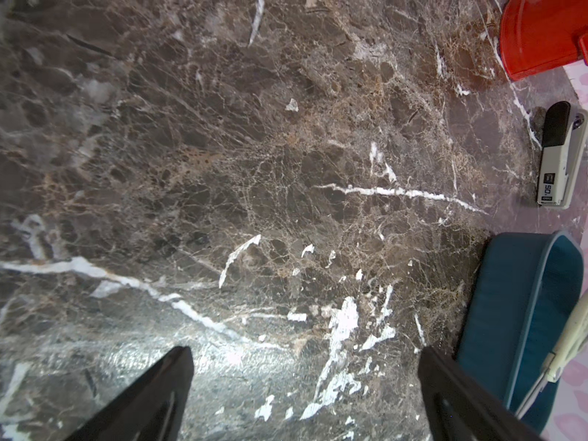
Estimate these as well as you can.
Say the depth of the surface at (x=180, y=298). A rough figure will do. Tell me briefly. Measured from the camera, the surface at (x=180, y=298) is 156 millimetres away.
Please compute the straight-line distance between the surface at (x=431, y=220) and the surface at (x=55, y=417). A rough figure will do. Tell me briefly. The Euclidean distance from the surface at (x=431, y=220) to the surface at (x=55, y=417) measures 319 millimetres.
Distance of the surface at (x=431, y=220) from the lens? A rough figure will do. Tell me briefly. The surface at (x=431, y=220) lies at roughly 264 millimetres from the camera.
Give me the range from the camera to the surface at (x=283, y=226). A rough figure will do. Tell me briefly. Looking through the camera, the surface at (x=283, y=226) is about 183 millimetres away.
